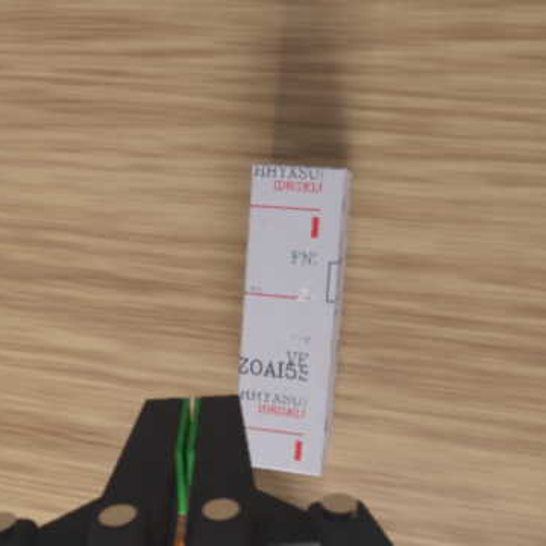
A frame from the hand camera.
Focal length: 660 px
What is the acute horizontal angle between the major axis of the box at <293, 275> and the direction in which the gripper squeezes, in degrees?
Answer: ~84 deg
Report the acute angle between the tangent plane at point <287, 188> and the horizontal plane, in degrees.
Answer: ~0 deg
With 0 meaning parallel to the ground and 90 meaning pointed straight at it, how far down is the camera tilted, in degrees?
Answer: ~78 deg
